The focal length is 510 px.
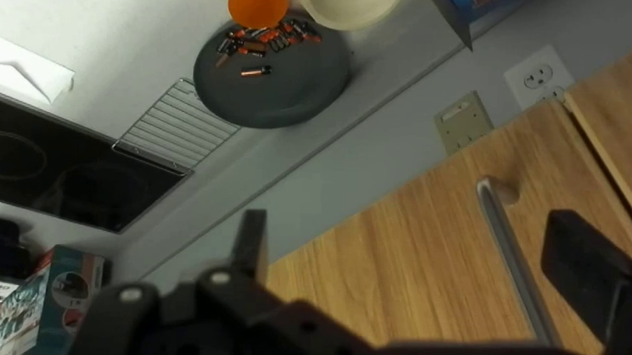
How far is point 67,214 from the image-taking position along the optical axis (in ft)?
3.77

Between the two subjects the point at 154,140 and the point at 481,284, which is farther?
the point at 154,140

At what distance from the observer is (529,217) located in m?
0.23

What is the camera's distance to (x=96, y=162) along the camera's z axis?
1.01 metres

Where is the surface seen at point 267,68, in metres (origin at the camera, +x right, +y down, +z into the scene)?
(-0.082, -0.185, 0.857)

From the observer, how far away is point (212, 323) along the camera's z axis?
111 millimetres

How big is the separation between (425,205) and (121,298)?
0.19 meters

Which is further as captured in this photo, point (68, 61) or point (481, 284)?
point (68, 61)

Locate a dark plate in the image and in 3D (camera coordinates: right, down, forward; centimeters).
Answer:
[271,92], at (-7.8, -15.1, 90.2)

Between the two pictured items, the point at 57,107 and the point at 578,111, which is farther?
the point at 57,107

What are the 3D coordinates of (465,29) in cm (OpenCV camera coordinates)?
(18.8, -18.7, 64.6)

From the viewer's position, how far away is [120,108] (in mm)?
901

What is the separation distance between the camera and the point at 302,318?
9.6 centimetres

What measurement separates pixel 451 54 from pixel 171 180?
0.63 m

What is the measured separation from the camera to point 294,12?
781 mm

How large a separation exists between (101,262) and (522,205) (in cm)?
122.9

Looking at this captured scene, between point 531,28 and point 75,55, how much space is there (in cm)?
68.1

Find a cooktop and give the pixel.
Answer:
[7,149]

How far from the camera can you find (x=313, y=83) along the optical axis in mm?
902
